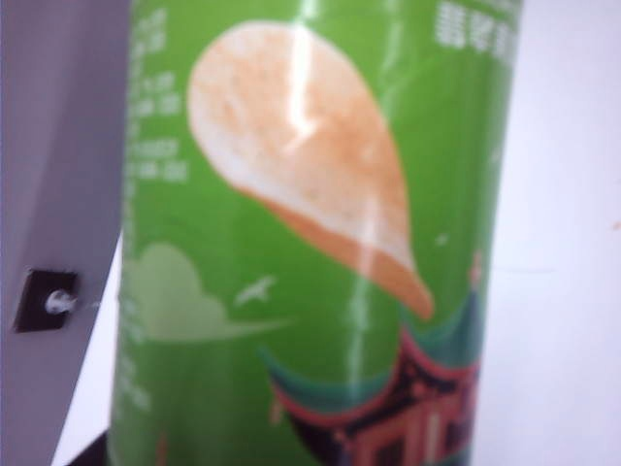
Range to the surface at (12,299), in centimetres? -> 60.7 centimetres.
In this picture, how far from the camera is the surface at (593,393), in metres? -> 0.204 metres.
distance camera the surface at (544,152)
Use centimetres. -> 22.6 centimetres.
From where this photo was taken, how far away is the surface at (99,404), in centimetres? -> 26.1 centimetres.
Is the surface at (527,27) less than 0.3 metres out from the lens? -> Yep.
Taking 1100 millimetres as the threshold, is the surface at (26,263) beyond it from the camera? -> Nope.
